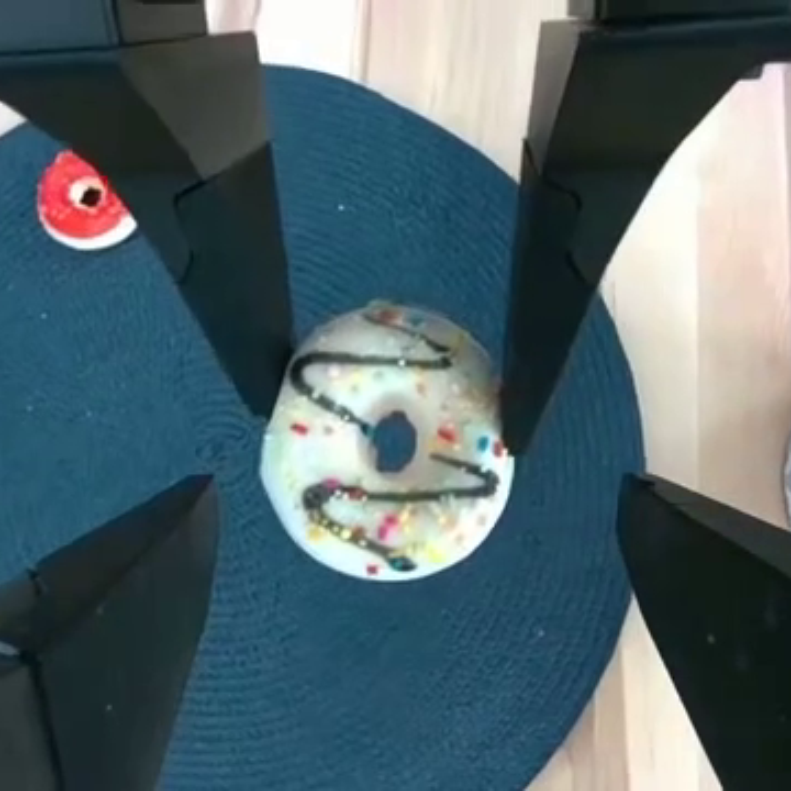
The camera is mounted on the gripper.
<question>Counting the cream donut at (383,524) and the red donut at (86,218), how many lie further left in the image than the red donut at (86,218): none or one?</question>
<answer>None.</answer>
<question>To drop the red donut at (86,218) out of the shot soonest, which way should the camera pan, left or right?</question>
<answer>Right.</answer>
